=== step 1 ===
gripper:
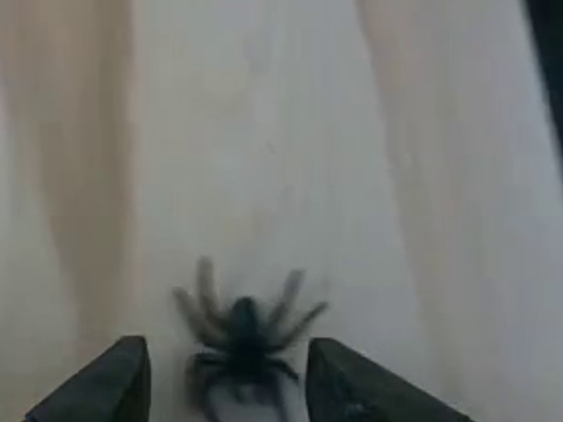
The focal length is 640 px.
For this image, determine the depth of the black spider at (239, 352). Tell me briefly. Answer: Roughly 12.2 cm from the viewpoint.
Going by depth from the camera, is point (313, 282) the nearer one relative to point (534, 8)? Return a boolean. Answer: true
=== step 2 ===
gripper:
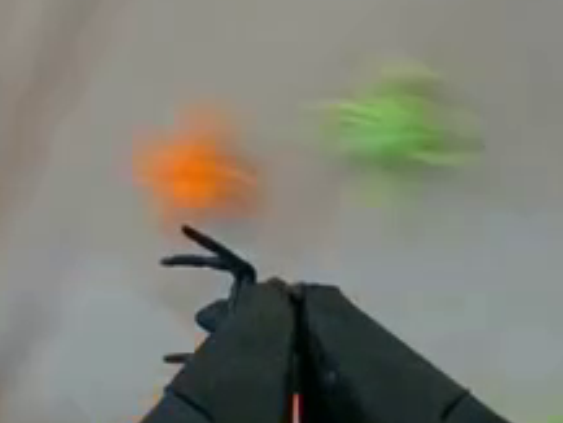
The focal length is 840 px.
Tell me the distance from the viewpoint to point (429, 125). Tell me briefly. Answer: 18.8 cm, roughly.
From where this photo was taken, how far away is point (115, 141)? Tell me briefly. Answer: That's 20.8 cm.
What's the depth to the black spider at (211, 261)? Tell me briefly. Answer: Estimated at 20.8 cm.
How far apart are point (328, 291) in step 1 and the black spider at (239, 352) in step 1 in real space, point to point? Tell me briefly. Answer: Close to 2.4 cm.
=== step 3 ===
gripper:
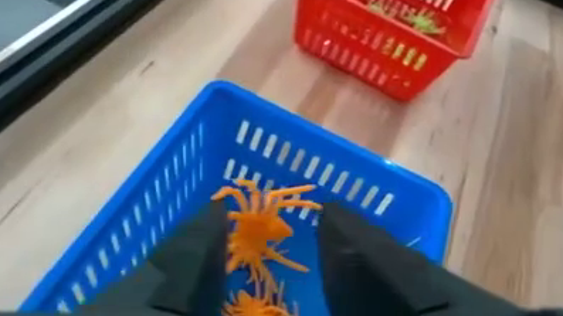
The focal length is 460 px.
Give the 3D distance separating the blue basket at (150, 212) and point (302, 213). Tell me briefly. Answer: Best guess: 7.6 cm.
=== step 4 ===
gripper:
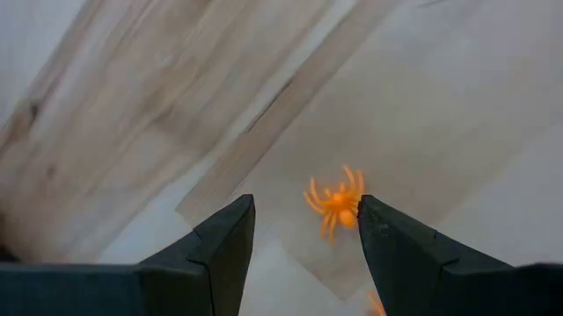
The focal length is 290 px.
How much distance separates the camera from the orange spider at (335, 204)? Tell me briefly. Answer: Around 12.5 cm.
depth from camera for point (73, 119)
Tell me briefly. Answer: Looks like 13.1 cm.
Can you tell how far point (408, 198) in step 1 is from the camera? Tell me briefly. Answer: The depth is 14.9 cm.
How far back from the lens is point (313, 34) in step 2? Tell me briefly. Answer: It's 19.0 cm away.
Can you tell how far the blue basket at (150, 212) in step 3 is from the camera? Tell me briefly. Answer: The camera is 18.0 cm from the blue basket at (150, 212) in step 3.
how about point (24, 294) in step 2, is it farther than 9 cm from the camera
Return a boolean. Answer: true
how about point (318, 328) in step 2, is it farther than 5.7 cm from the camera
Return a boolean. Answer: true
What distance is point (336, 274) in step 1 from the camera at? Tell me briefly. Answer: It's 13.6 cm away.
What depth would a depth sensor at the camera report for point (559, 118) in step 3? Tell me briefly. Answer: It's about 34.8 cm away.
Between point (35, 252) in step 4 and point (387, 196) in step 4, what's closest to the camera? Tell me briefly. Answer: It looks like point (387, 196) in step 4 is nearer.
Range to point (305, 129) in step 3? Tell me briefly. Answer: It's roughly 19.9 cm from the lens.
